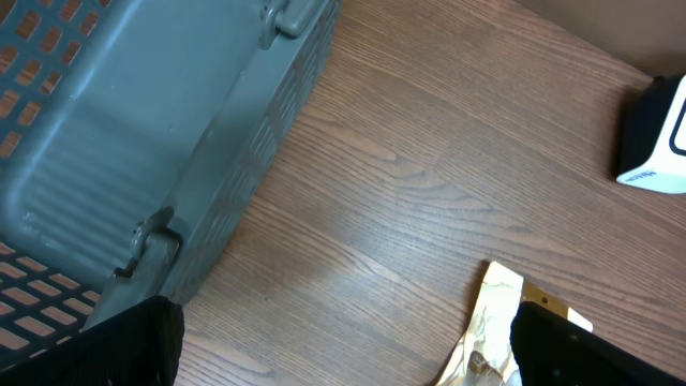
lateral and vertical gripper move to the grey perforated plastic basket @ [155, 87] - Left 219 mm, then up 7 mm.
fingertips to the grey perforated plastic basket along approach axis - 342 mm.
